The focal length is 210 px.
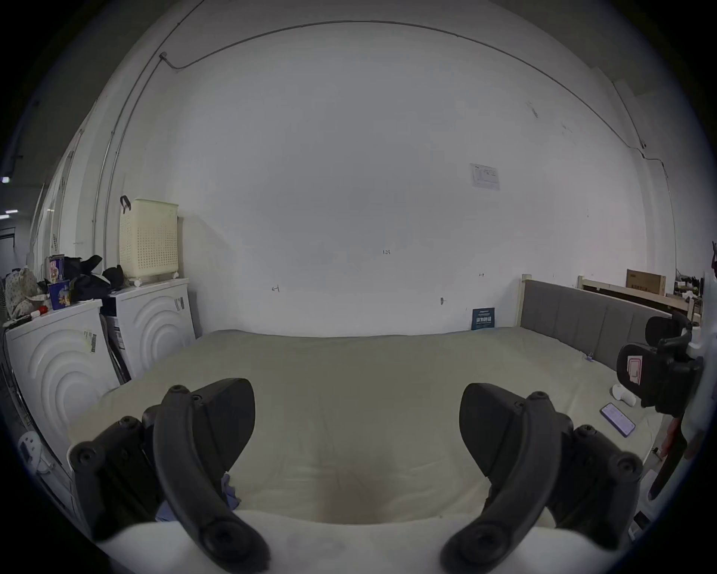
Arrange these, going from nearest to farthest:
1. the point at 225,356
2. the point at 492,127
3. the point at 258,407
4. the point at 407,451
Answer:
the point at 407,451
the point at 258,407
the point at 225,356
the point at 492,127

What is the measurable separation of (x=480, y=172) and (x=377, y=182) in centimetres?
68.1

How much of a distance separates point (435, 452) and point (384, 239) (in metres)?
1.002

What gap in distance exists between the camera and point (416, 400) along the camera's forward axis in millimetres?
584

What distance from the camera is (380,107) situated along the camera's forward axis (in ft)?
3.313

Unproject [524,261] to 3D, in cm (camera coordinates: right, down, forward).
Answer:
(112.1, -17.8, 114.9)

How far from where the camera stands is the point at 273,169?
3.513 feet

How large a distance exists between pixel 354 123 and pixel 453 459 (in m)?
1.559

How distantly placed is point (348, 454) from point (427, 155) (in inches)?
55.73

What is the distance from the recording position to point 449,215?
111.6cm

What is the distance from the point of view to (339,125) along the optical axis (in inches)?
40.65

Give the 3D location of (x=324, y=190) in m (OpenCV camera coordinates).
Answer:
(-0.191, -0.548, 1.096)

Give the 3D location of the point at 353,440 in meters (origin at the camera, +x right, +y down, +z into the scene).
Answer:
(-0.012, 0.369, 0.427)

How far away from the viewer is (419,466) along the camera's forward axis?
338 mm

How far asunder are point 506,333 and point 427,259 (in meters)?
0.655

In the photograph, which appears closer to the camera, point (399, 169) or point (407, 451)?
point (407, 451)

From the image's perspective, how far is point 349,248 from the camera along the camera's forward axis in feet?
3.751

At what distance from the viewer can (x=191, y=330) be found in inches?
41.47

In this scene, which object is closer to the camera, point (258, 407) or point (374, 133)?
point (258, 407)

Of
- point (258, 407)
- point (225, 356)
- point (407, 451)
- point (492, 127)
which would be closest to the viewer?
point (407, 451)

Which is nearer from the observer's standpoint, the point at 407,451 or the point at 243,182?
the point at 407,451

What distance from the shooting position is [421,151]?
3.467ft

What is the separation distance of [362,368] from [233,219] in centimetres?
111.9
